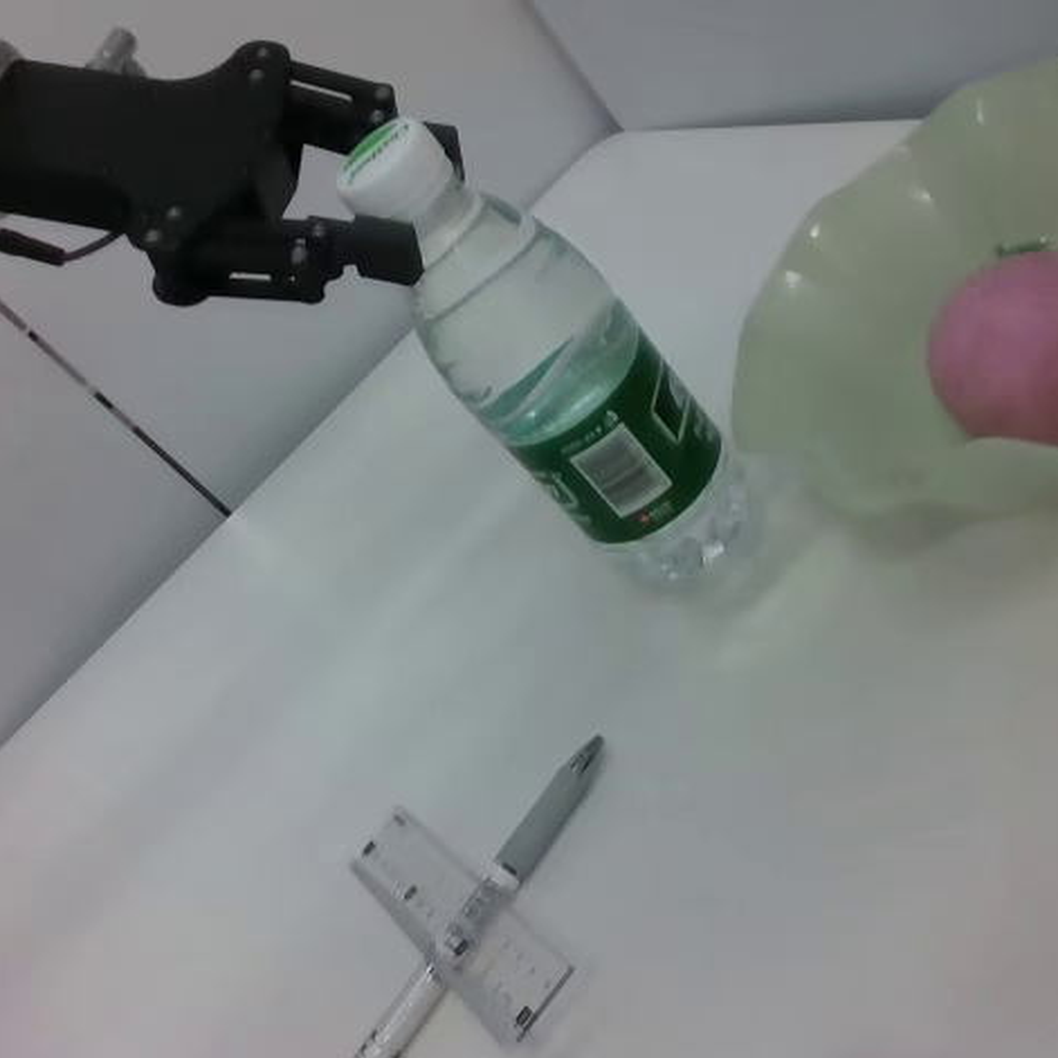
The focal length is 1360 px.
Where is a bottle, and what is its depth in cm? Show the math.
Location: (522, 324)
Edge pixels: (369, 137), (711, 565)
Apparent size = √((711 - 369)² + (565 - 137)²) = 548 px
Actual size ≈ 18.5 cm
Distance from the camera = focal length · actual size / apparent size = 1360 · 18.5 / 548 = 45.9 cm
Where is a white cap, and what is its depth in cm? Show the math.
Location: (396, 169)
Edge pixels: (357, 212), (432, 138)
Apparent size = √((432 - 357)² + (212 - 138)²) = 105 px
Actual size ≈ 3.1 cm
Distance from the camera = focal length · actual size / apparent size = 1360 · 3.1 / 105 = 40.2 cm
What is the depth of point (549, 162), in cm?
89.0
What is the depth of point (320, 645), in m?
0.657
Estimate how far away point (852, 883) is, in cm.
37.1
